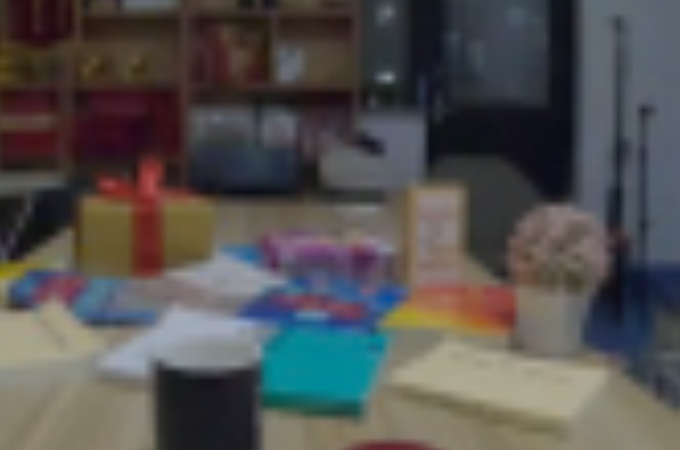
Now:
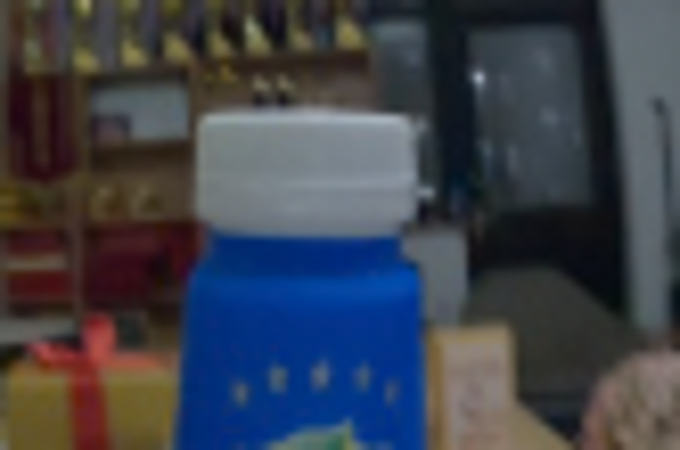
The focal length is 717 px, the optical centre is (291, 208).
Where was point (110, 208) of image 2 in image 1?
[100, 73]
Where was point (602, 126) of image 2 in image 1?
[562, 36]
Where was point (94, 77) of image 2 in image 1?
out of view
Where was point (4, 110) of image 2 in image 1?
out of view
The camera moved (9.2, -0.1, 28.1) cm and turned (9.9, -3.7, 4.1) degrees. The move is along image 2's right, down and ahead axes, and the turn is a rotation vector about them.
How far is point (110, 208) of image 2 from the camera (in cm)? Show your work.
In image 1: (100, 73)
Lens distortion: too large to triangulate
Estimated depth ≈ 328.3 cm
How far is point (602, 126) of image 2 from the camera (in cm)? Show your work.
In image 1: (562, 36)
Lens distortion: too large to triangulate
Estimated depth ≈ 349.9 cm
